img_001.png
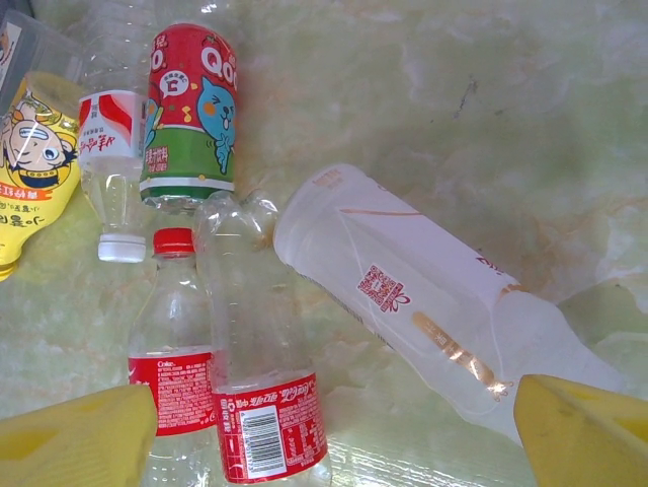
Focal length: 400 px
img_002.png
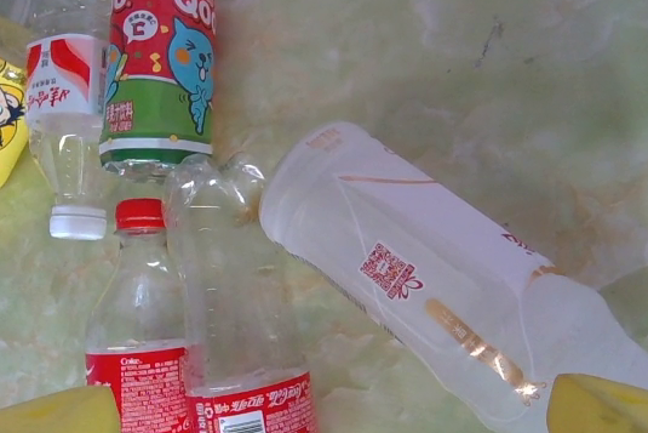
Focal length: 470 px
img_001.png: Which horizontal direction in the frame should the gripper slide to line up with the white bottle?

right

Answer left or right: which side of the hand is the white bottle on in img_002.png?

right

